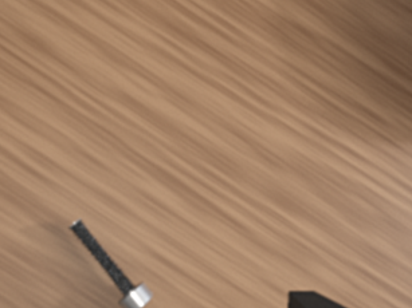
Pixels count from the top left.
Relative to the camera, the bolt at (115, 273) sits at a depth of 6.7 in.
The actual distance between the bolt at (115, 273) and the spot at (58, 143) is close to 2.0 in.
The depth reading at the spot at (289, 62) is 8.6 in.
